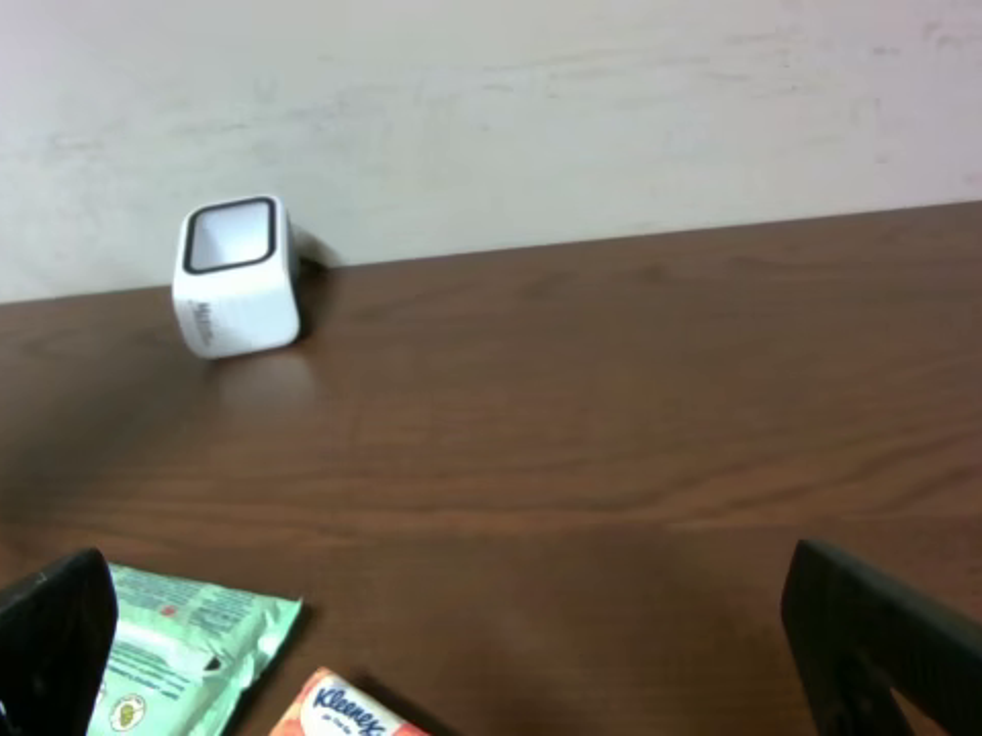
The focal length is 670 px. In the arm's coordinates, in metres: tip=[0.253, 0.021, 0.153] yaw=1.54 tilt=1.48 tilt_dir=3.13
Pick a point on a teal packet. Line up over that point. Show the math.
Teal packet: pixel (199, 630)
Spot straight below the gripper: below the picture
Gap right in the picture ~ -0.121 m
Gap up in the picture ~ 0.110 m
Picture right, in the arm's axes = (cos(yaw), sin(yaw)) = (cos(1.54), sin(1.54)) = (0.031, 1.000)
Picture up, in the arm's axes = (-sin(yaw), cos(yaw)) = (-1.000, 0.031)
Move = gap right * picture right + gap up * picture up = -0.121 * (0.031, 1.000) + 0.110 * (-1.000, 0.031) = (-0.114, -0.118) m
New position = tip + move = (0.253, 0.021) + (-0.114, -0.118) = (0.139, -0.097) m
Length of the move = sqrt((-0.114)**2 + (-0.118)**2) = 0.164 m
Lined up before moving (within 0.02 m)? 0.164 >= 0.02, so no
